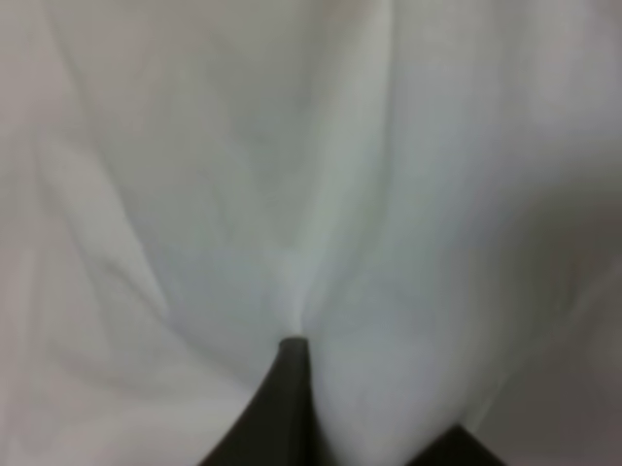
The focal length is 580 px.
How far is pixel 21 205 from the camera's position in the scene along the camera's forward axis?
18.0cm

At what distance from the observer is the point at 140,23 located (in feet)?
0.553

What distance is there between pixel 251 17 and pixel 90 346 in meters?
0.113

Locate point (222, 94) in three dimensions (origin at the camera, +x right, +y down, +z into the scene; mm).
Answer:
(-26, -43, 176)

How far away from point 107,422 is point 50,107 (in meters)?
0.107

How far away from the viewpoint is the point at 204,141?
179 mm

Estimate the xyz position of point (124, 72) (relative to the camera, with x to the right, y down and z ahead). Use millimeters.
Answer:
(-54, -48, 172)

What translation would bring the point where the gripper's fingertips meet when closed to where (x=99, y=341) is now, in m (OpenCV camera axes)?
(-0.071, 0.003, 0.069)

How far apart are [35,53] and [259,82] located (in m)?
0.064

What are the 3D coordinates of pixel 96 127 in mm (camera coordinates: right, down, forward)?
(-64, -33, 177)

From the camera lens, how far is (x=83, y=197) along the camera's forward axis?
0.181 m

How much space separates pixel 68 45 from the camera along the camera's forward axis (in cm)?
17.0

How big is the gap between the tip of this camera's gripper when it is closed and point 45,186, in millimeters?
114

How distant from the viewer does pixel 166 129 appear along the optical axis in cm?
17.7

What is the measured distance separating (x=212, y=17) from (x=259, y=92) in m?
0.024

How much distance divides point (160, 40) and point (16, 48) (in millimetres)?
41

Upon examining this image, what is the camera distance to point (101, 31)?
0.169 meters

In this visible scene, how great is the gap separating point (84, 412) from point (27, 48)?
0.119m

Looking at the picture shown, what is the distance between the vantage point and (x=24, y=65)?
0.561 ft

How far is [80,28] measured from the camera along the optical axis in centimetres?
16.8
